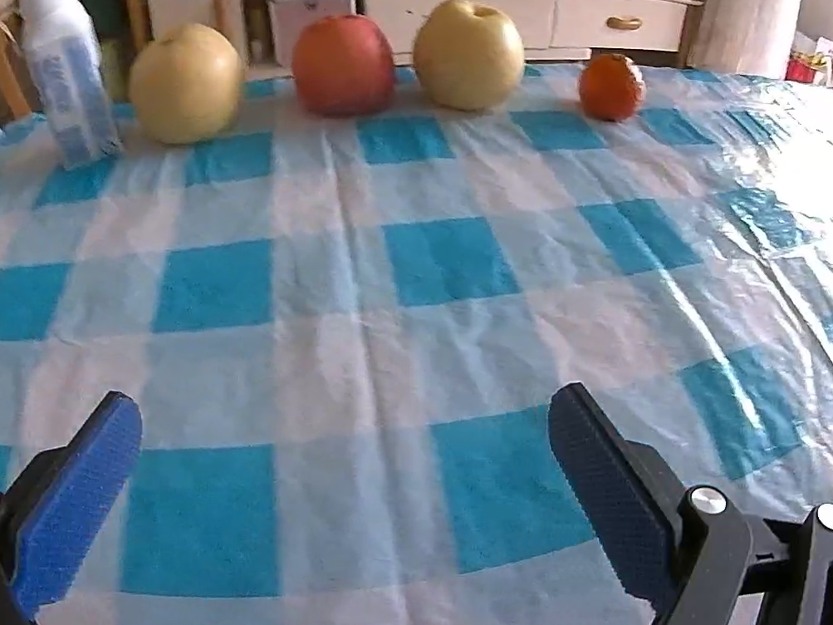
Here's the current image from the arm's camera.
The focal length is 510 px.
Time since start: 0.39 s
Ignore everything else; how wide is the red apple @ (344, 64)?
Approximately 6.9 centimetres.
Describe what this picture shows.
A robot gripper's two fingers reach over a blue and white checkered tablecloth, with a white bottle, two yellowish round fruits, a red fruit and a small orange fruit lined up at the far side.
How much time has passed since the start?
0.39 s
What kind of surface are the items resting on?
A table with a checkered tablecloth
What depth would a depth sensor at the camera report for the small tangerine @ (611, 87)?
Approximately 31.8 centimetres.
